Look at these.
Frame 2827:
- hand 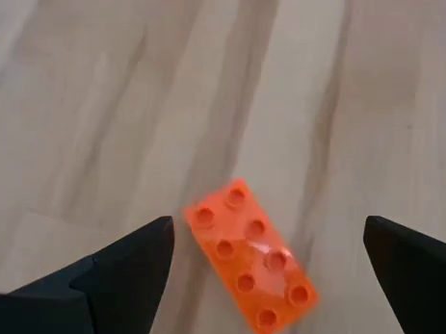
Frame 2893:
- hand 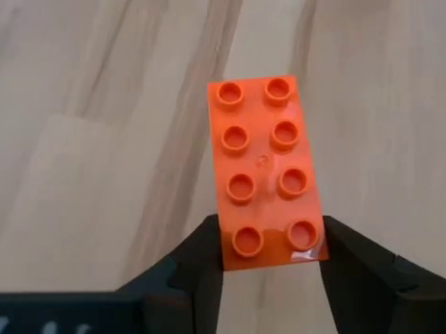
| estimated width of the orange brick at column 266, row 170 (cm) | 3.2 |
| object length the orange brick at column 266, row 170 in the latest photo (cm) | 6.3 |
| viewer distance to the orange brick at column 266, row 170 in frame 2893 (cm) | 10.0 |
